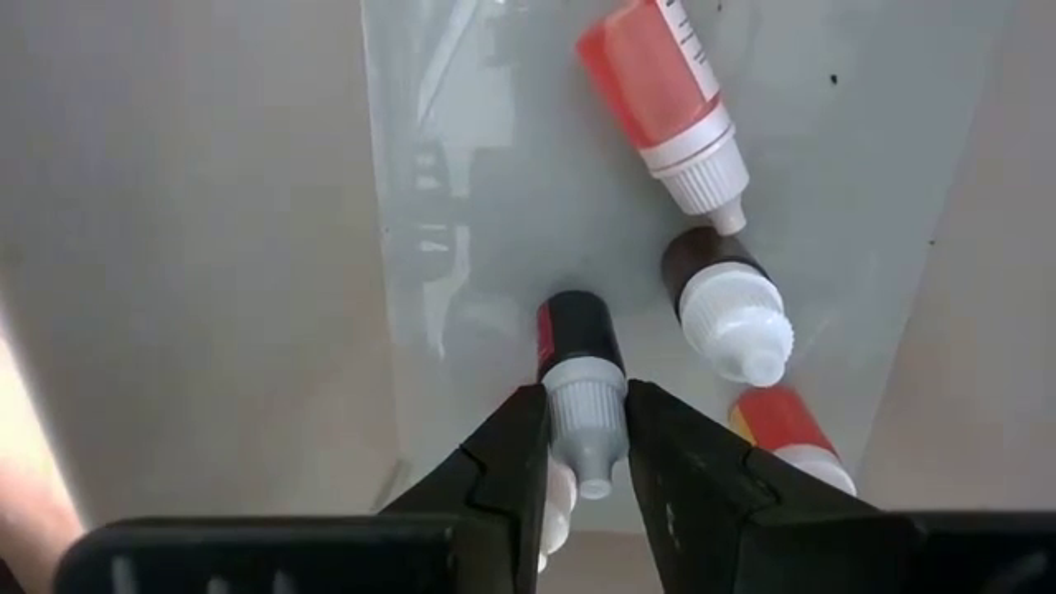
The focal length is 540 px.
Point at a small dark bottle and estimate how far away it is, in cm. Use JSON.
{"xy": [579, 339], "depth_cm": 10.6}
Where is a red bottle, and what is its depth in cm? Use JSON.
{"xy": [660, 86], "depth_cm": 8.9}
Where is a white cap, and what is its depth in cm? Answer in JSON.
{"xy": [723, 297], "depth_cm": 8.9}
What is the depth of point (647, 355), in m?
0.12
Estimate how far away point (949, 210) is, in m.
0.11
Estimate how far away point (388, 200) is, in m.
0.12
